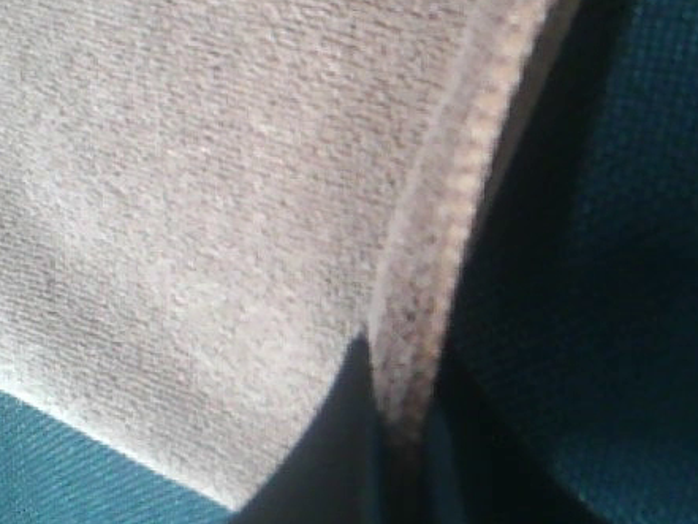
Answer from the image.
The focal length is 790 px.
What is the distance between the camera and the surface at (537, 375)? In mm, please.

113 millimetres

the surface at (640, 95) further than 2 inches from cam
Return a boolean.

true

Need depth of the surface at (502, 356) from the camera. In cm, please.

11.4 centimetres

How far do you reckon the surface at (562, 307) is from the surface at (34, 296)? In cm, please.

10.6 centimetres

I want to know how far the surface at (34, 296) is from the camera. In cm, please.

16.1 centimetres

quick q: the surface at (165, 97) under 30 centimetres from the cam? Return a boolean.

true

